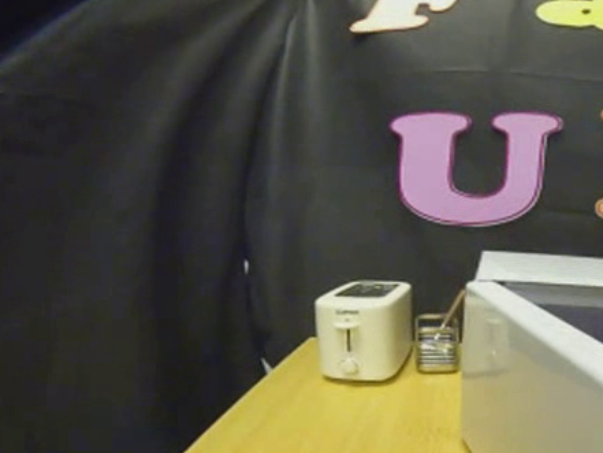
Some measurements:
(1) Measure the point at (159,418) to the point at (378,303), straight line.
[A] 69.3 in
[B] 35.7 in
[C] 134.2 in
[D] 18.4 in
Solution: [D] 18.4 in
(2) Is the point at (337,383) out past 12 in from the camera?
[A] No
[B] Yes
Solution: [B] Yes
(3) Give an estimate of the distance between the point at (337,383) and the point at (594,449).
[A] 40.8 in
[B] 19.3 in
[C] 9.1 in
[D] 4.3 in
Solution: [B] 19.3 in
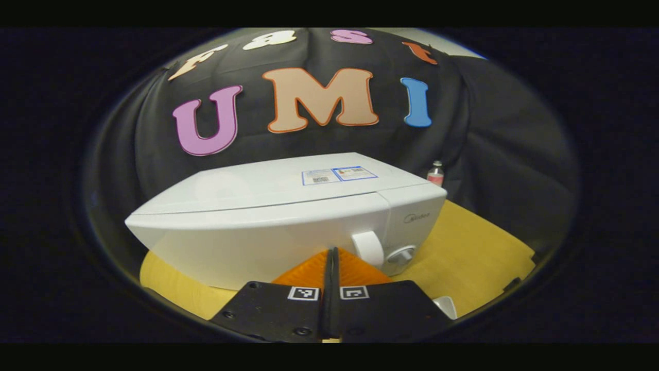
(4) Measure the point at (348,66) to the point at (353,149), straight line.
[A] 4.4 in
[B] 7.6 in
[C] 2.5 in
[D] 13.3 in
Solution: [D] 13.3 in
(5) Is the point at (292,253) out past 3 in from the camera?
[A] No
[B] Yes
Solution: [B] Yes
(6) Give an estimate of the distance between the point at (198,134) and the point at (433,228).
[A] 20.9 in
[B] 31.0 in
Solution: [B] 31.0 in
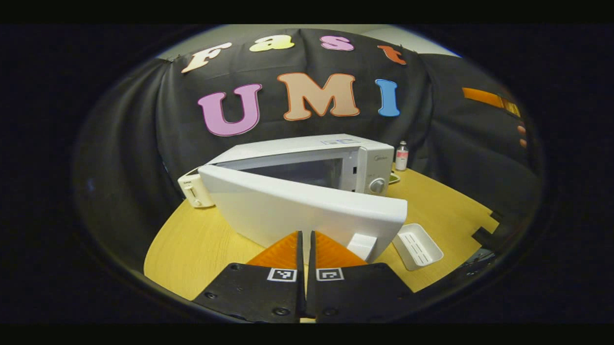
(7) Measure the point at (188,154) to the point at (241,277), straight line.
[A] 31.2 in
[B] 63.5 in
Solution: [A] 31.2 in
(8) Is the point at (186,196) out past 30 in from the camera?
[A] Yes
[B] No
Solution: [B] No
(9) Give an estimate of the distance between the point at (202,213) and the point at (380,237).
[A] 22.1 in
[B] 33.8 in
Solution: [A] 22.1 in
